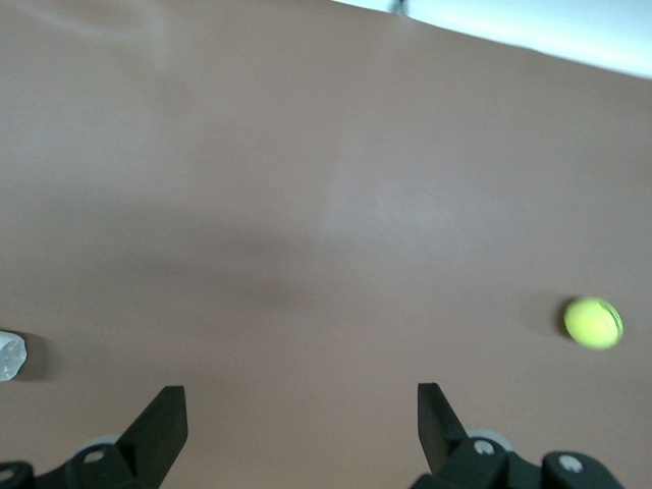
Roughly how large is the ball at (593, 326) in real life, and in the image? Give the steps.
Physical size ≈ 7.0 cm
Edges: (593, 297), (593, 348)
Apparent size = 348 − 297 = 51 px
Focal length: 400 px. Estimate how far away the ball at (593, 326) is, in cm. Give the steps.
Distance from the camera = focal length × physical size / apparent size = 400 × 7.0 / 51 = 54.9 cm
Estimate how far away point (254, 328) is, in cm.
59.9
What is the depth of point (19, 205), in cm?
59.5
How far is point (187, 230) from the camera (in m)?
0.591
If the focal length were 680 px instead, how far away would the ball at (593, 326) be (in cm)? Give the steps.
Distance from the camera = focal length × physical size / apparent size = 680 × 7.0 / 51 = 93.3 cm
